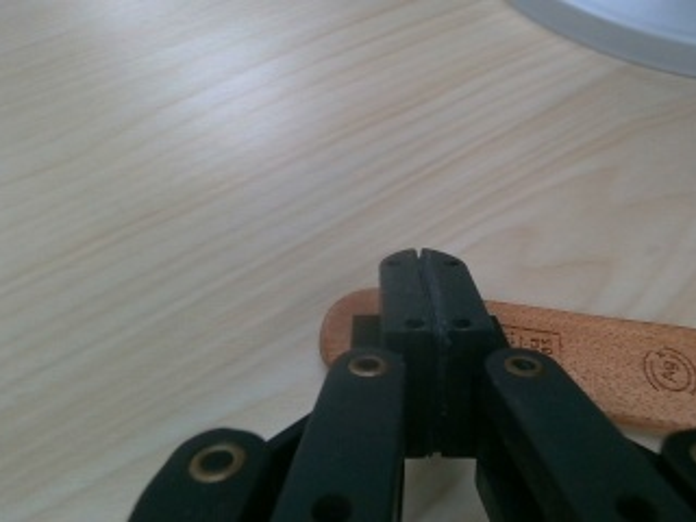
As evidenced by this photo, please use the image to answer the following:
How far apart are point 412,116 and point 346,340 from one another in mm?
86

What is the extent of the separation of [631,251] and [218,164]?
12.5 cm

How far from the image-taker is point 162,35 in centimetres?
18.5

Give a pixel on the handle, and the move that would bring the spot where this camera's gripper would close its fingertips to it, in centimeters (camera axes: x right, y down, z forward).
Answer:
[610, 364], offset (3.4, 1.3, -2.4)

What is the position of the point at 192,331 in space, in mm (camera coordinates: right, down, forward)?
(-38, 18, 119)

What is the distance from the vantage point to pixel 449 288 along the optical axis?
8.6cm

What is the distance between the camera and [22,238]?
0.445ft

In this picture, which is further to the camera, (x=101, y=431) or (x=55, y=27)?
(x=55, y=27)

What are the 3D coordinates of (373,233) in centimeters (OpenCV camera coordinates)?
(0.7, -0.8, 13.3)

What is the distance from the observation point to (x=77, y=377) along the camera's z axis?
114 millimetres

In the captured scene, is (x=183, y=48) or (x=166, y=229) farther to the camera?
(x=183, y=48)

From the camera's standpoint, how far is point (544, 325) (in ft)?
0.306

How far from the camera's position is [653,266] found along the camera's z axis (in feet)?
0.410

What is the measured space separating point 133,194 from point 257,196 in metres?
0.037

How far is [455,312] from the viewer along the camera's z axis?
79 mm

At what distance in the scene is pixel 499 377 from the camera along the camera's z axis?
0.067 metres

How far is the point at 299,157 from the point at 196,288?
2.05 inches

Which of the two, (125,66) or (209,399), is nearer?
(209,399)
